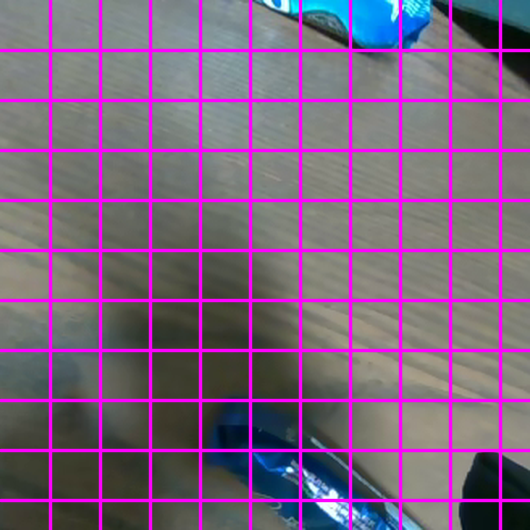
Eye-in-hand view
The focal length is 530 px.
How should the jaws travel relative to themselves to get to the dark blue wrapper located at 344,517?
To get to the dark blue wrapper located at 344,517: 0.045 meters to the right, 0.078 meters down and 0.058 meters forward.
